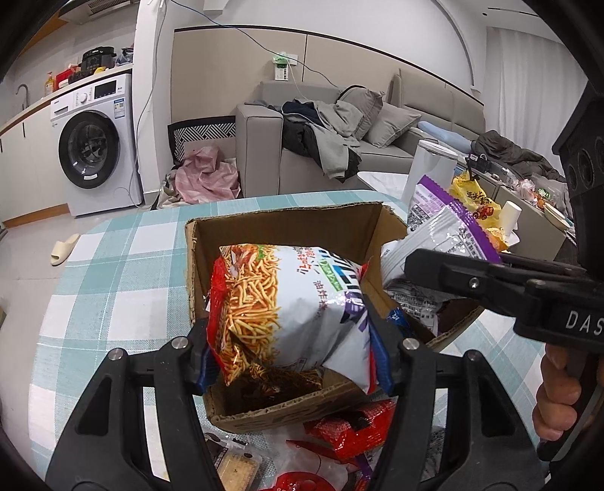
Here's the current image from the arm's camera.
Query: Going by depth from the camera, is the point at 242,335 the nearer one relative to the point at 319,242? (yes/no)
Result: Yes
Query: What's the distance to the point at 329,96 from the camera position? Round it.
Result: The range from the camera to the point at 329,96 is 203 cm.
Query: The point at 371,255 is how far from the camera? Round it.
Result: The point at 371,255 is at a depth of 33 cm.
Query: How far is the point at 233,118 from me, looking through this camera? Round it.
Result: The estimated depth of the point at 233,118 from the camera is 198 cm.
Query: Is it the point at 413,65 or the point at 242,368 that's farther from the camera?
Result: Of the point at 413,65 and the point at 242,368, the more remote from the camera is the point at 413,65.
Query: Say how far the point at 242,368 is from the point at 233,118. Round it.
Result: The distance from the point at 242,368 to the point at 233,118 is 239 cm.
